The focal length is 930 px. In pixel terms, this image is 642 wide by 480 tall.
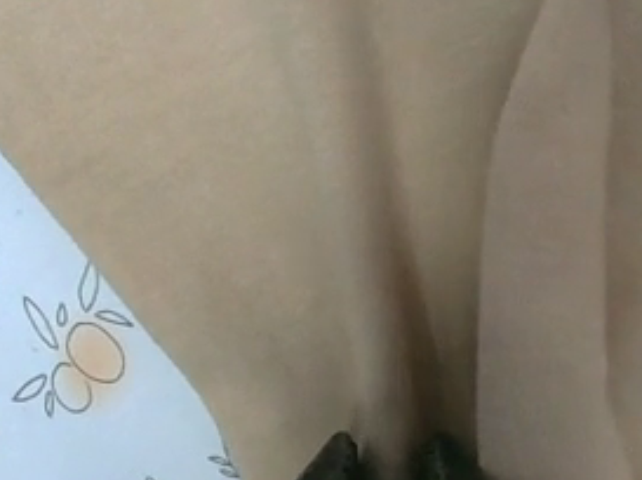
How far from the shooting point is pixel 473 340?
0.135 meters

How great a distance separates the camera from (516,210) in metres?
0.125

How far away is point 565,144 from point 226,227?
55 millimetres

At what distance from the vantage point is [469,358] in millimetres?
136

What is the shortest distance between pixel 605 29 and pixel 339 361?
2.47 inches

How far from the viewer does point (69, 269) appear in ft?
0.567

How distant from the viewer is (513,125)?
124 mm

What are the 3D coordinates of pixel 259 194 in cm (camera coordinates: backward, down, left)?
(-14.6, -0.7, 0.9)

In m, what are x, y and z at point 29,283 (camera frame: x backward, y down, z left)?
(-0.177, 0.008, 0.054)

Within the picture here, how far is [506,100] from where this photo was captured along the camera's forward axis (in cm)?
12.8

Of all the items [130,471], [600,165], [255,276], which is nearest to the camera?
[600,165]

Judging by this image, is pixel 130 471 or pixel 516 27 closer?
pixel 516 27

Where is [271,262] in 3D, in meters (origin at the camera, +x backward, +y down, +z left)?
(-0.147, 0.004, 0.008)

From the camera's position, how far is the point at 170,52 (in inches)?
5.80

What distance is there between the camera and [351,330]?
0.141 meters

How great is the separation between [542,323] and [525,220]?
0.048 feet

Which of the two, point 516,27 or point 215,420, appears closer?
point 516,27

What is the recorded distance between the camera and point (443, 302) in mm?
136

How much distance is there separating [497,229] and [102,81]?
68mm

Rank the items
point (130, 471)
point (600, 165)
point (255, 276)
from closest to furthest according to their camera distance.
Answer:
point (600, 165), point (255, 276), point (130, 471)

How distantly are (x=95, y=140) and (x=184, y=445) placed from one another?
5.7 centimetres
